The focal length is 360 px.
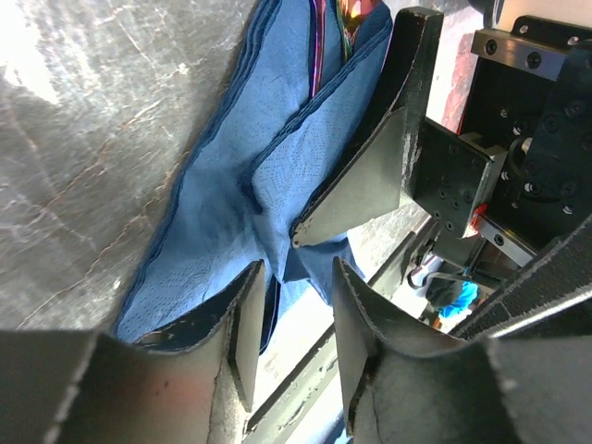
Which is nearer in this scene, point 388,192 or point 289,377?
point 388,192

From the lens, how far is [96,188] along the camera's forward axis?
95mm

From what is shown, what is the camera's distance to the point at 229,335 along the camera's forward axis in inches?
3.25

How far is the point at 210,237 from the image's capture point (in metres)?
0.138

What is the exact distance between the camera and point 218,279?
15.5 cm

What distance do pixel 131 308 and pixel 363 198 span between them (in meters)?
0.121

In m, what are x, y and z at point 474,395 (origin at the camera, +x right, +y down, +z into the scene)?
(0.017, 0.017, 0.035)

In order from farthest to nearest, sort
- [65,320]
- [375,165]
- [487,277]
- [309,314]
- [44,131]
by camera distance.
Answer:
[487,277] → [309,314] → [375,165] → [65,320] → [44,131]

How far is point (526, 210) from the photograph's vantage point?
0.538ft

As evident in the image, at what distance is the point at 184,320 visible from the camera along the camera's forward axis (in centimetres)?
8.7

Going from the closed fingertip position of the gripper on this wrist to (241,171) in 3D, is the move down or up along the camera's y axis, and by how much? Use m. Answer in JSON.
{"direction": "up", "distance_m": 0.038}

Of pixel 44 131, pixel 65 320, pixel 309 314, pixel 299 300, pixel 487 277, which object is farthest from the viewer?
pixel 487 277

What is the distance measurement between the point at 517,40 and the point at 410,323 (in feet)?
0.394

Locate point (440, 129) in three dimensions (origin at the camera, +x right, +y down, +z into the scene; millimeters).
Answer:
(68, -45, 176)

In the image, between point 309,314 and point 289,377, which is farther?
point 289,377

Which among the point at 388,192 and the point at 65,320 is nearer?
the point at 65,320

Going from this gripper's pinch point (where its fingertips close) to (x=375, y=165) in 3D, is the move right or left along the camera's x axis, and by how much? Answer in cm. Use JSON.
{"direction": "right", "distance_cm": 3.8}

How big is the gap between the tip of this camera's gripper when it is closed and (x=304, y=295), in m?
0.107

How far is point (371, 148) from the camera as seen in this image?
0.562 feet

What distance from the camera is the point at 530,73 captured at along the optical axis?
0.142m

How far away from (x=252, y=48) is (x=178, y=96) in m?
0.029

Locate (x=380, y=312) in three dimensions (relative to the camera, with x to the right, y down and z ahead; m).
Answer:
(0.020, 0.022, 0.091)

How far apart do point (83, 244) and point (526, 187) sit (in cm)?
17.2

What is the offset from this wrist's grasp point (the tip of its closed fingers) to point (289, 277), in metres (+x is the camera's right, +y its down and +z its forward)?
(-0.004, 0.009, 0.036)

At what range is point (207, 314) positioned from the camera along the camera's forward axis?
0.091 meters

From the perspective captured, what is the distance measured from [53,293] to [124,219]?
2.7 cm
